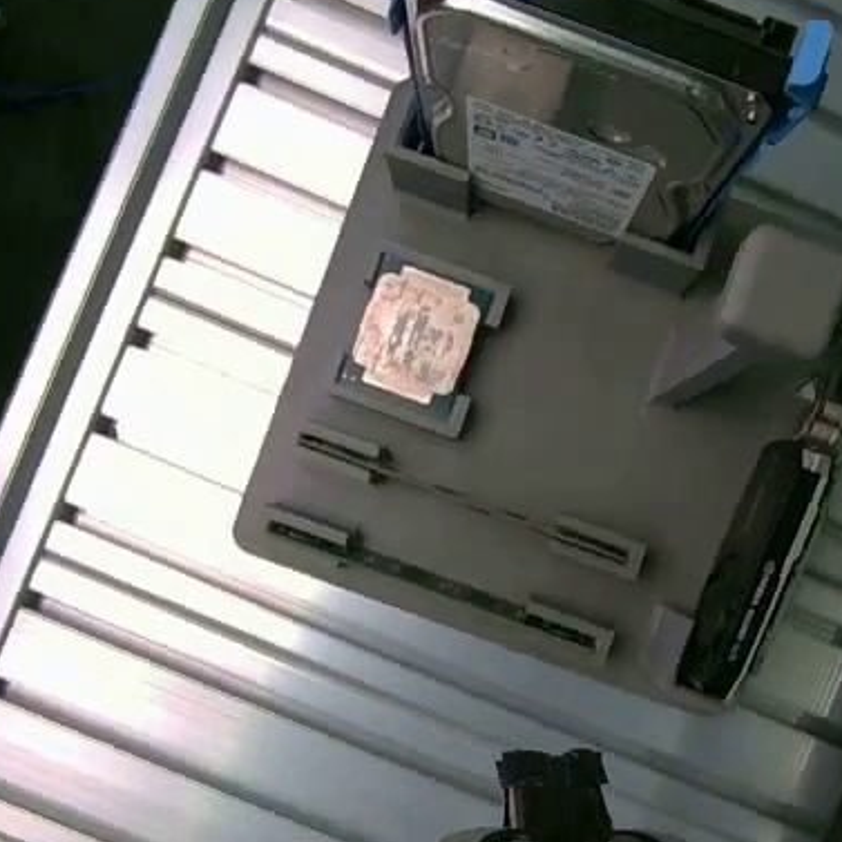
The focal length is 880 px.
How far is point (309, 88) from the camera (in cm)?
36.5
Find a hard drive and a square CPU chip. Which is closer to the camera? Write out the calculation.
Hard drive: pixel (563, 159), depth ≈ 28.1 cm
Square CPU chip: pixel (416, 329), depth ≈ 34.5 cm
Comparison: 28.1 < 34.5
Answer: hard drive
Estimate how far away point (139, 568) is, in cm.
36.6
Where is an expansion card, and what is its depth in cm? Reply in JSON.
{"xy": [753, 561], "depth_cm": 29.4}
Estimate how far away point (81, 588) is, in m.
0.367
